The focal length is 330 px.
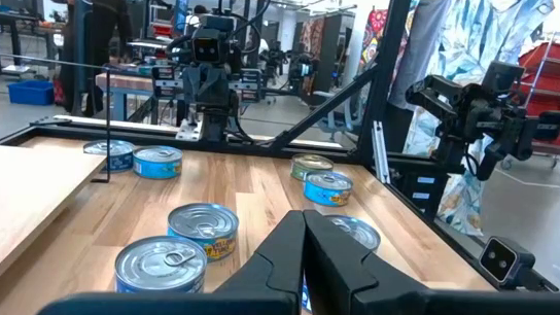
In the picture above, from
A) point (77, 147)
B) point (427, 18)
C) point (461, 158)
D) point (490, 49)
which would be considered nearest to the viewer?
point (77, 147)

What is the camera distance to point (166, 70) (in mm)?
562

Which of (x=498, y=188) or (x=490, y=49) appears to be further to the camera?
(x=498, y=188)

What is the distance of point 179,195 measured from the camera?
1.721ft

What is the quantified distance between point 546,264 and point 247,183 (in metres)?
2.450

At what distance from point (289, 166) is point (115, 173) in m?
0.347

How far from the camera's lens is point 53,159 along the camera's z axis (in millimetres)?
478

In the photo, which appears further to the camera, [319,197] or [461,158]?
[461,158]

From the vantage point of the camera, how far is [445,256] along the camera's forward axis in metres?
0.462

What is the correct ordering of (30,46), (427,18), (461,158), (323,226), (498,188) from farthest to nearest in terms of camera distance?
(30,46) > (498,188) > (427,18) > (461,158) > (323,226)

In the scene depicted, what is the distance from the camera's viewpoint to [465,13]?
2571 millimetres

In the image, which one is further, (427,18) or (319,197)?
(427,18)

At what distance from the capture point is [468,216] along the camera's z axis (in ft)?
7.466

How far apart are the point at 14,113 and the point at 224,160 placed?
3.666 metres

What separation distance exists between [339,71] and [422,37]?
4.279 feet

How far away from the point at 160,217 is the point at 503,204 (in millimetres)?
3394

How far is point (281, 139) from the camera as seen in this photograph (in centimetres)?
77.0

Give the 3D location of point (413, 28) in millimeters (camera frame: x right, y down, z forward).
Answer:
(1236, -1197, 3139)

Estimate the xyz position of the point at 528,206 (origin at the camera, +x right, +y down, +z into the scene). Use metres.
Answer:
(2.297, 0.453, 3.074)

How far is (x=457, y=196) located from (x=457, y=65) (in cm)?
103.5

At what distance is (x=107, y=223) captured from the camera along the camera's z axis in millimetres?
419

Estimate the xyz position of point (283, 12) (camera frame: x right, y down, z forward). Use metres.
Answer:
(0.041, -1.758, 4.111)

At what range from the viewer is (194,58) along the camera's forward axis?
56.2cm
